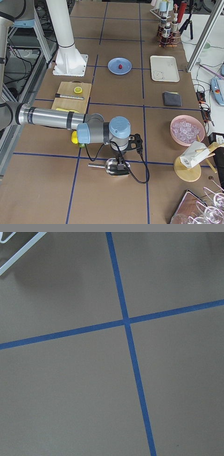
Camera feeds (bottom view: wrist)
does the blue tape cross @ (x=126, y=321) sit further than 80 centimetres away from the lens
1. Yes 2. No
2
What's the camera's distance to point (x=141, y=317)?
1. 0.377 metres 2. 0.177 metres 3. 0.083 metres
1
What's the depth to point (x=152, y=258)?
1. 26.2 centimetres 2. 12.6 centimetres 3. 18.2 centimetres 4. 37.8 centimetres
4
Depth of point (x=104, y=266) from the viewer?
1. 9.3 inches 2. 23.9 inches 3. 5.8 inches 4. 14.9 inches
4
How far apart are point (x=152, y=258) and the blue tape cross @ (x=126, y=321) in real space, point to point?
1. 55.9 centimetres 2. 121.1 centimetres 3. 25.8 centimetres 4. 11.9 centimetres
4
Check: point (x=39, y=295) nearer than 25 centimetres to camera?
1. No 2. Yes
1
